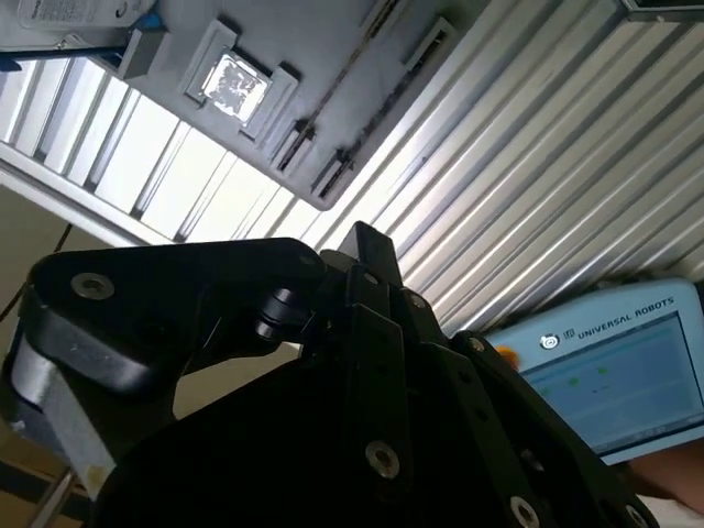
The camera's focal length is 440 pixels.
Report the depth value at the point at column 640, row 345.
389mm

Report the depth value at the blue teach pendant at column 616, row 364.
401mm

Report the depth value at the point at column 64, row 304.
68mm

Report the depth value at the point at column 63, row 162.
336mm

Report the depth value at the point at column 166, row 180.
344mm

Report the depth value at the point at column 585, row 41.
294mm

